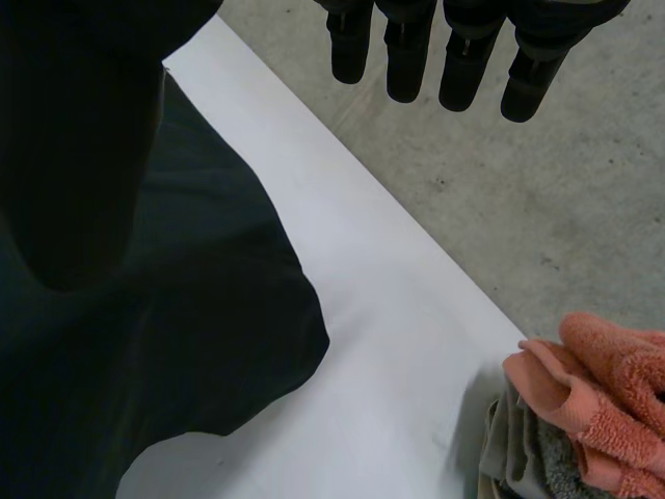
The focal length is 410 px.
Along the camera's viewing axis, the grey cloth at (520,446) is 28.6 centimeters out.
Subtracting the depth of the towels at (602,405) from that of point (523,450) gives 6.2 centimeters.
Point (575,95) sits 56.6 centimeters from the camera.
A string stretched from point (593,335) to the grey cloth at (520,446) would measure 10.0 centimeters.
From the lens, point (593,335) is about 30.4 centimeters away.
Point (264,43) appears at a camera distance of 77.8 centimeters.
